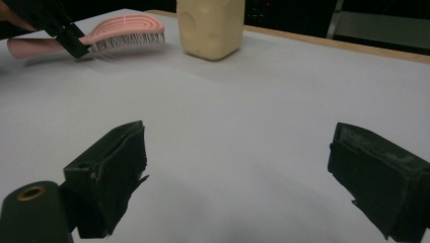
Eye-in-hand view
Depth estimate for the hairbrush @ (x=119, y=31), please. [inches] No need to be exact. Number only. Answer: 13
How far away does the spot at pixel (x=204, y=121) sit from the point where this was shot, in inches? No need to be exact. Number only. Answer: 9
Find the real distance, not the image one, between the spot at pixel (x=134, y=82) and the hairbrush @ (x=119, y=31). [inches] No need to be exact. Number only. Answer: 3
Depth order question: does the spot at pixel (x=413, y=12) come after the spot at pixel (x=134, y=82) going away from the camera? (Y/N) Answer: Y.
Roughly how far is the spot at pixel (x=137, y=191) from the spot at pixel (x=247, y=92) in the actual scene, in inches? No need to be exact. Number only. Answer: 7
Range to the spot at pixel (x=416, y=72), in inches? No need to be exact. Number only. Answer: 12
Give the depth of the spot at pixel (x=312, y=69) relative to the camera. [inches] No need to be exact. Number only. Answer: 12
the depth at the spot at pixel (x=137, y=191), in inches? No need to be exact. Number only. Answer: 7
